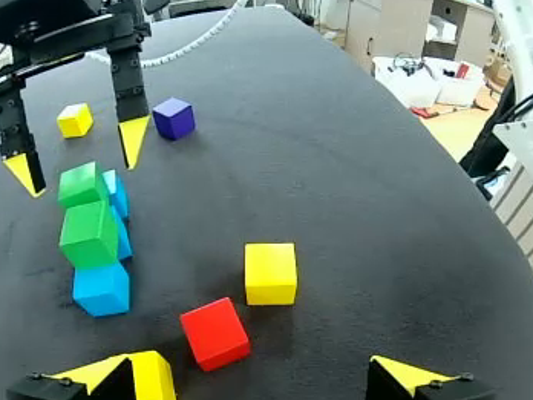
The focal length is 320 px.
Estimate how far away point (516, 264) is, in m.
0.21
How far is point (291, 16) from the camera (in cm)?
57.2
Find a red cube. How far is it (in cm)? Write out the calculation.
Pixel: (212, 327)
Endpoints: (189, 345), (240, 324)
Size in pixels = sqrt((240 - 189)^2 + (345 - 324)^2) = 55 px
Real size ≈ 3.0 cm
Depth = focal length * real size / size in pixels = 320 * 3.0 / 55 = 17.5 cm
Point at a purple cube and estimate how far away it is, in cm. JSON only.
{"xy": [175, 114], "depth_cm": 29.3}
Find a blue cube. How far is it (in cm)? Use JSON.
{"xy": [100, 290], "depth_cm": 18.6}
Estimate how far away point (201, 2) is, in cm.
212.5
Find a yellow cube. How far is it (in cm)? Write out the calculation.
Pixel: (270, 262)
Endpoints: (271, 244), (271, 304)
Size in pixels = 304 - 244 = 60 px
Real size ≈ 3.8 cm
Depth = focal length * real size / size in pixels = 320 * 3.8 / 60 = 20.3 cm
